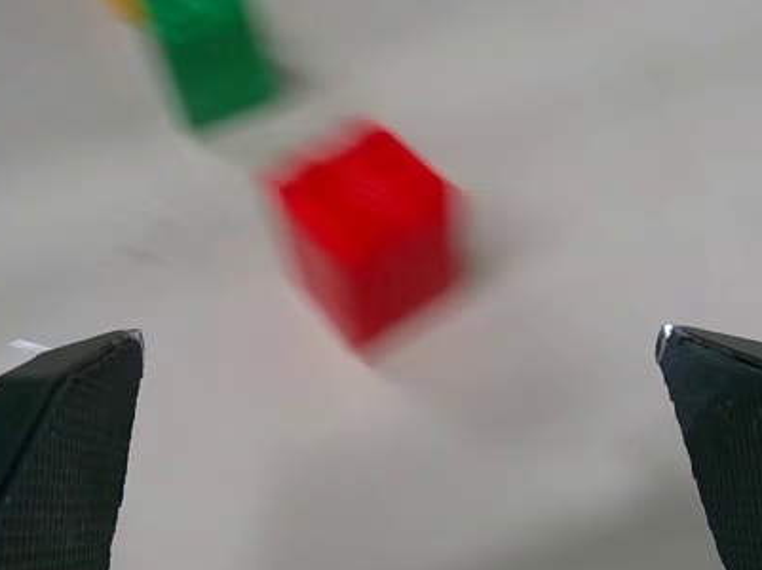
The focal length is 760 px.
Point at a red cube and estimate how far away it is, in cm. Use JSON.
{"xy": [371, 213], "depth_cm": 15.5}
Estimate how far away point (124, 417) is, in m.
0.093
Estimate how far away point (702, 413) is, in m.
0.091
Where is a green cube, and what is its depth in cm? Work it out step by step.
Position in the image: (208, 35)
Edge pixels: (162, 57), (251, 19)
Span in pixels = sqrt((251 - 162)^2 + (57 - 19)^2) = 97 px
Physical span ≈ 2.7 cm
Depth = focal length * physical span / span in pixels = 760 * 2.7 / 97 = 21.2 cm
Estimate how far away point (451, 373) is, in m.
0.167
